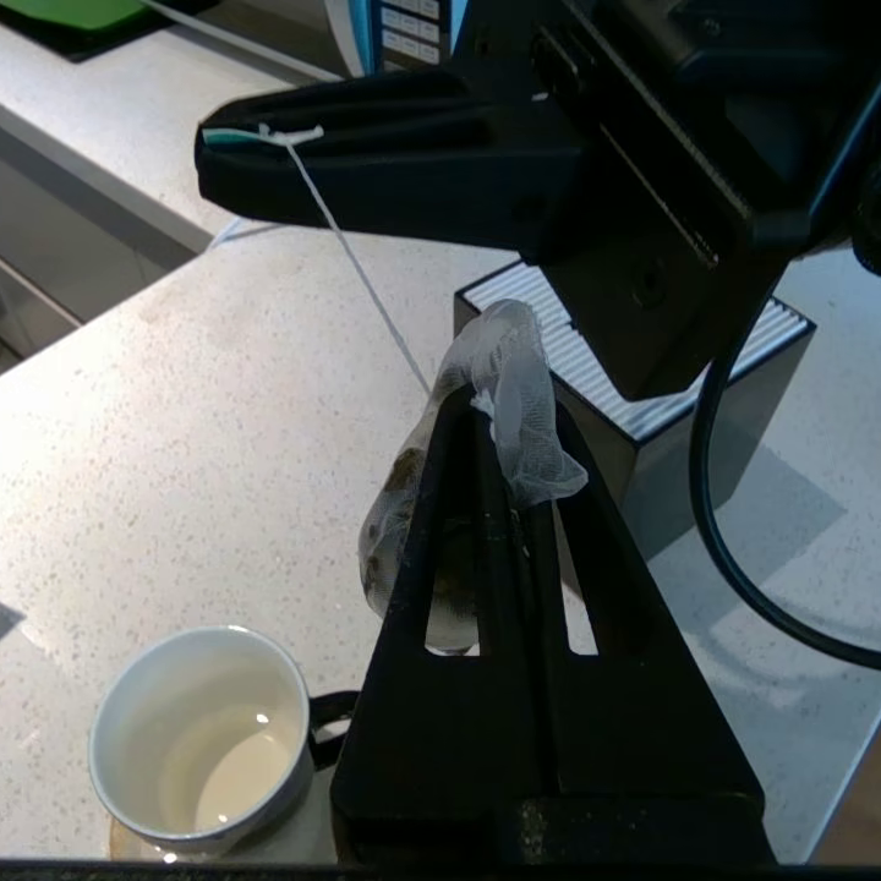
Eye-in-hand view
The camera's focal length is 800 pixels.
the cup breadth: 9 centimeters
